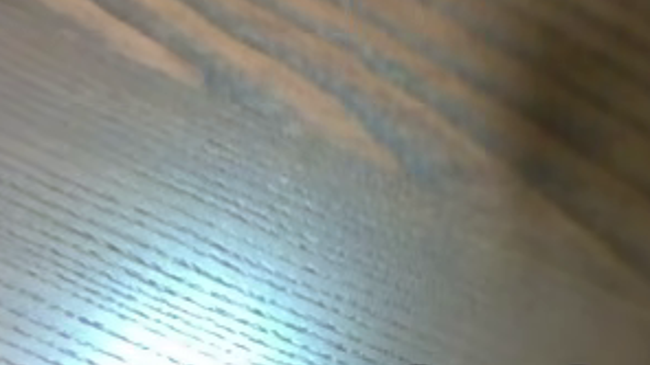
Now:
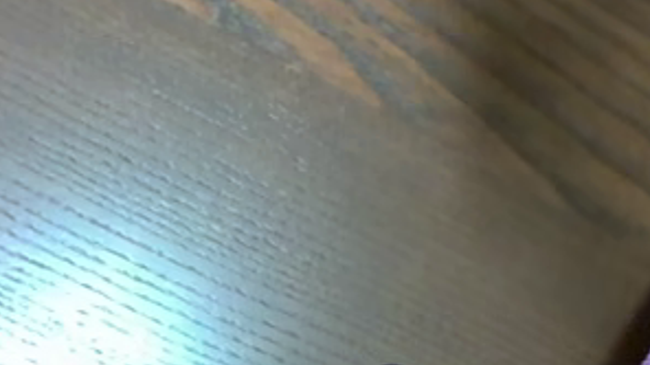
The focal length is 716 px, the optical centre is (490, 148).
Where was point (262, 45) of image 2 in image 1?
[255, 107]
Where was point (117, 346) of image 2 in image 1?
out of view
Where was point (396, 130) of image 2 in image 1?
[417, 195]
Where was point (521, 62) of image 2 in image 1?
[563, 103]
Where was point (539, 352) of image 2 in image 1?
out of view
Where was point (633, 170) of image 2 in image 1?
out of view
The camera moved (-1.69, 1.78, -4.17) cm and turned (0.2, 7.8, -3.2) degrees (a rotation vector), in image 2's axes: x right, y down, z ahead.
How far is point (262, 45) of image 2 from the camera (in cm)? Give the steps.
Match in image 1: (255, 107)
Lens distortion: small
Without the rotation = (255, 107) rotated by (-0.2, -7.8, 3.2) degrees = (144, 91)
Parallax in x = 144 - 262 = -118 px
Pixels from centre = 144 - 490 = -346 px
Depth = (focal length * move right - pixels from centre * move ahead) / parallax = (716 * (-1.69) - (-346) * (-4.17)) / (-118) = (-1210.04 - 1442.82) / (-118) = -2652.86 / (-118) = 22.5 cm
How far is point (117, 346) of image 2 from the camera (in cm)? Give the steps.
Match in image 1: out of view, so can't triangulate
Depth by eye ~ 22.0 cm
